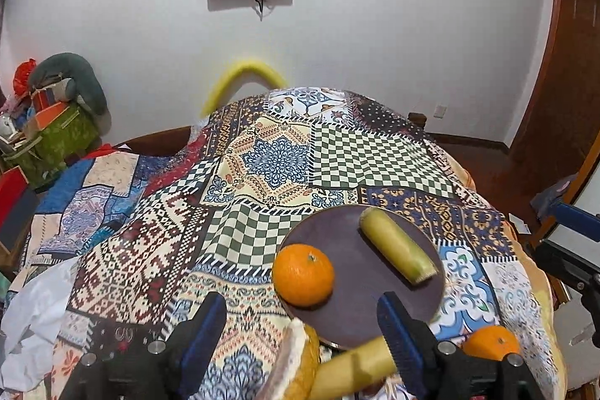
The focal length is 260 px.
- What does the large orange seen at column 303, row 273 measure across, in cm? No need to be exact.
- I'd put it at 6 cm.
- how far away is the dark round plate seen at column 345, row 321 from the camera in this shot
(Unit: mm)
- Around 250 mm.
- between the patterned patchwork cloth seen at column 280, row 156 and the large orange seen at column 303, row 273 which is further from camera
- The patterned patchwork cloth is deeper.
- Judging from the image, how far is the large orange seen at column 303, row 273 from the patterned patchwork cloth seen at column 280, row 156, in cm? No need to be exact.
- ~29 cm
